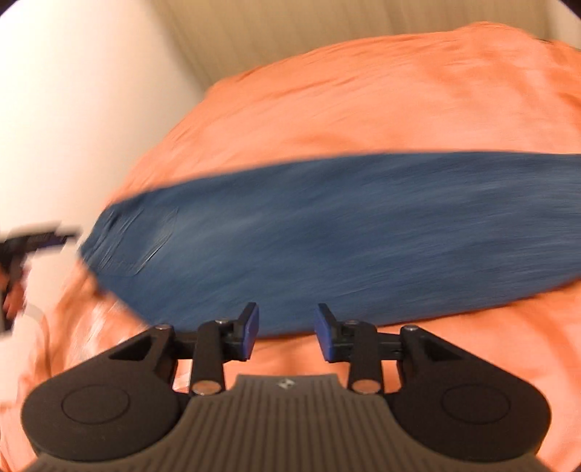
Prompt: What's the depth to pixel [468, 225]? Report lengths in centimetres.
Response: It's 23.3 cm away.

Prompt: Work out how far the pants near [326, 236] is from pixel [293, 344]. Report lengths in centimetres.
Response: ~12.2 cm

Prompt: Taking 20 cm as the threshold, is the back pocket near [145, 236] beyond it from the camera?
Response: yes

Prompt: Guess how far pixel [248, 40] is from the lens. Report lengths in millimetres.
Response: Looks like 1331 mm.

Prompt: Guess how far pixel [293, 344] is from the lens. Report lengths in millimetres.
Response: Maybe 223 mm.

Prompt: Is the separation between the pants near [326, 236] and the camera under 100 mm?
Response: no

